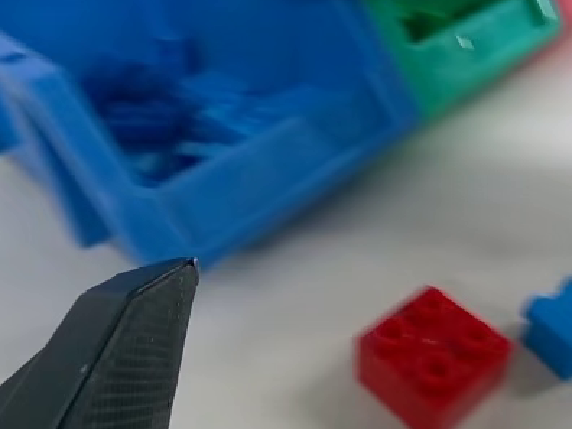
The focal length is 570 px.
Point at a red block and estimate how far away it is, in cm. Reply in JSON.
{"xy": [431, 360], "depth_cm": 15.1}
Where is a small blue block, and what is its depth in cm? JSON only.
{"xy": [562, 337], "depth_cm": 16.4}
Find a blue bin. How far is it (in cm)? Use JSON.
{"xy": [187, 81], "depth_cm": 28.5}
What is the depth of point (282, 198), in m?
0.189
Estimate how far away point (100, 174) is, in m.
0.160
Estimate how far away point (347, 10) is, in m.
0.215
